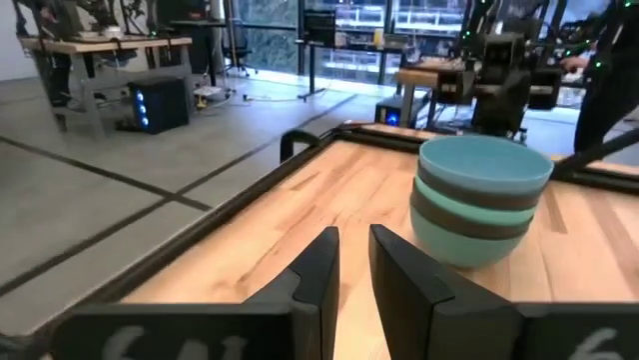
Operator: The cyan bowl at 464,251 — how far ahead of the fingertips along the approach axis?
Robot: 24 cm.
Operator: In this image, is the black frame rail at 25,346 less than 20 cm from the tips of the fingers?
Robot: No.
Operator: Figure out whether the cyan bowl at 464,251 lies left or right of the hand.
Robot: Right.
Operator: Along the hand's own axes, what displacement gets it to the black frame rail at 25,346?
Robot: Left by 28 cm; down by 18 cm; forward by 13 cm.
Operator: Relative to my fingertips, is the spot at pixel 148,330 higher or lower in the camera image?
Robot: Lower.
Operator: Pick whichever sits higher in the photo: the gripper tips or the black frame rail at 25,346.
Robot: The gripper tips.
